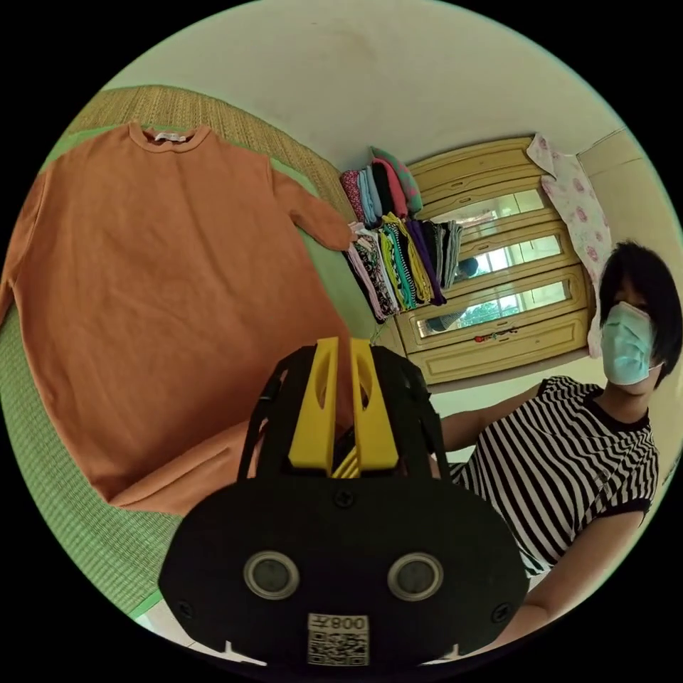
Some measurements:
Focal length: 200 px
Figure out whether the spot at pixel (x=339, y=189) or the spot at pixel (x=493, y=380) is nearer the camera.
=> spot at pixel (x=339, y=189)
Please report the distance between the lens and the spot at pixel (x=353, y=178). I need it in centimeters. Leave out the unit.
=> 94.3
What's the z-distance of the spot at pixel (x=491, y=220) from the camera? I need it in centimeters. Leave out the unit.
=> 110.9
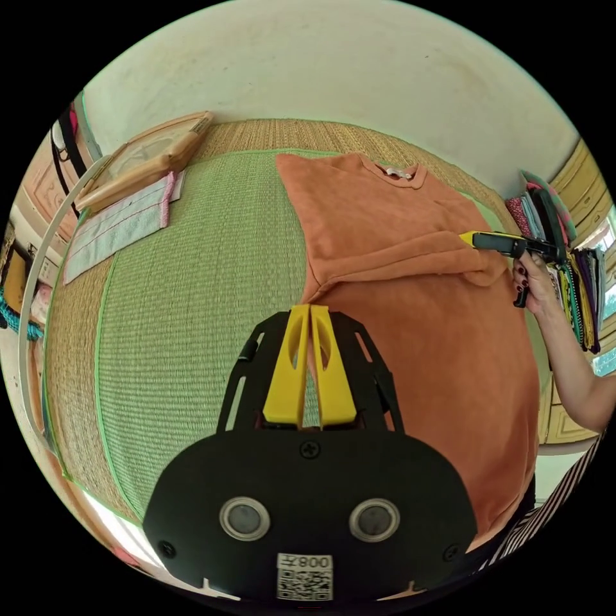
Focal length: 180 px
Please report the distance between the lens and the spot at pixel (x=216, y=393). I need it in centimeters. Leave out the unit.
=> 18.9
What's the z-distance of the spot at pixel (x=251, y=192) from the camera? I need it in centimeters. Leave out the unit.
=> 27.3
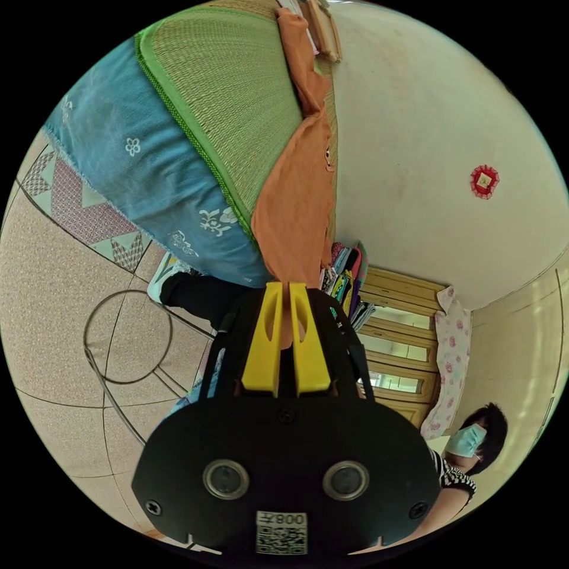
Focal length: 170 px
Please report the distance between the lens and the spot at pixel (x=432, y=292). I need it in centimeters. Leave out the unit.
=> 173.4
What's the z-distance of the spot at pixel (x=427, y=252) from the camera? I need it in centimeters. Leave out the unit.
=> 142.3
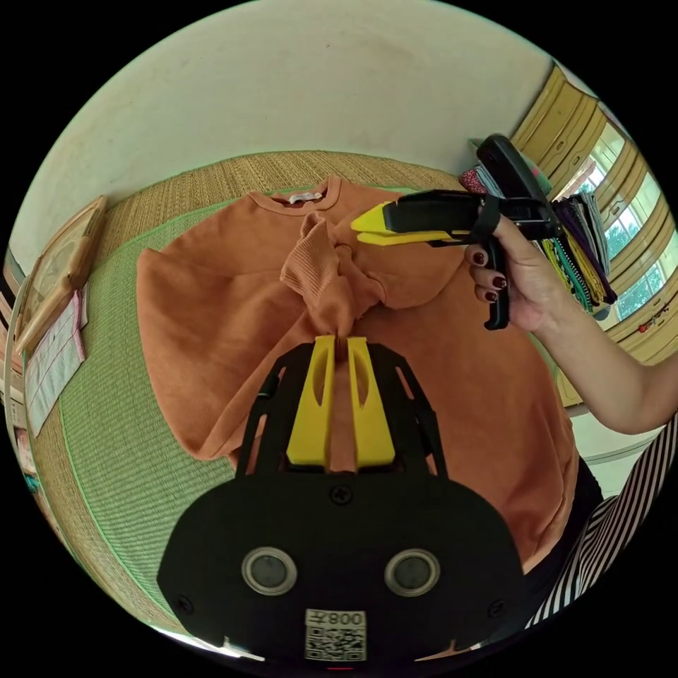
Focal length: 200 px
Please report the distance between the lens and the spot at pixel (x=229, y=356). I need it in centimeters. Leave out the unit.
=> 21.6
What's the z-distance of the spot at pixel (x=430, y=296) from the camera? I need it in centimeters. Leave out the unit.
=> 34.3
